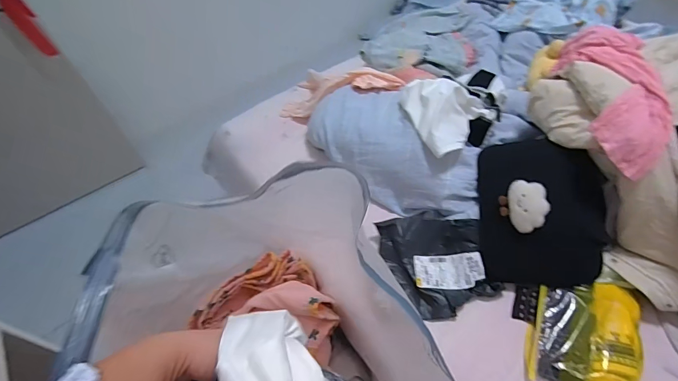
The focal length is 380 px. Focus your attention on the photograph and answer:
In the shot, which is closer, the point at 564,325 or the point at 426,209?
the point at 564,325

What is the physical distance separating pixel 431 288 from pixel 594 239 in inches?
13.78

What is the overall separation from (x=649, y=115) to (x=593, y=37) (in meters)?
0.244

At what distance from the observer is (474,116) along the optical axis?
0.920m

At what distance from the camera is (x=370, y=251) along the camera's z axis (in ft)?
1.889

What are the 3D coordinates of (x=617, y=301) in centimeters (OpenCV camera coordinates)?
(55.8, 22.2, 75.2)

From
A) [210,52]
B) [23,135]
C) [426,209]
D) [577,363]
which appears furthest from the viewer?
[210,52]

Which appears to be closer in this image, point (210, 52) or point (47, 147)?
point (47, 147)

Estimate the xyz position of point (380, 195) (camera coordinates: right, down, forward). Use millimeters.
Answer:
(107, 13, 986)

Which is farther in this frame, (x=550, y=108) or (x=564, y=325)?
(x=550, y=108)

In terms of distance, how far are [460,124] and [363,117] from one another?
24.9 centimetres

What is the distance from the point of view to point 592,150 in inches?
30.99

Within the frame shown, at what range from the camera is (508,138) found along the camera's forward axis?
94.8cm

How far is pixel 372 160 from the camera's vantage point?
3.176 ft

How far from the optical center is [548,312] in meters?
0.754

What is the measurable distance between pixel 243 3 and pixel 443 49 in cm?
141.6

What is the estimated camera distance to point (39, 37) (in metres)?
1.272

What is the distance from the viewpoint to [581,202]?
2.625ft

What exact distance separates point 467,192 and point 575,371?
401mm

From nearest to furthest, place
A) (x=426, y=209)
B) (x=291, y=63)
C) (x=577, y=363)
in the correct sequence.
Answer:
(x=577, y=363) < (x=426, y=209) < (x=291, y=63)

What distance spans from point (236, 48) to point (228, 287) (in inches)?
65.40

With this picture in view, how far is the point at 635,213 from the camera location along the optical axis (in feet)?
2.407

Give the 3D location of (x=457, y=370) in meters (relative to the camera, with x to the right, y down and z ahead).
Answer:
(0.235, 0.358, 0.750)
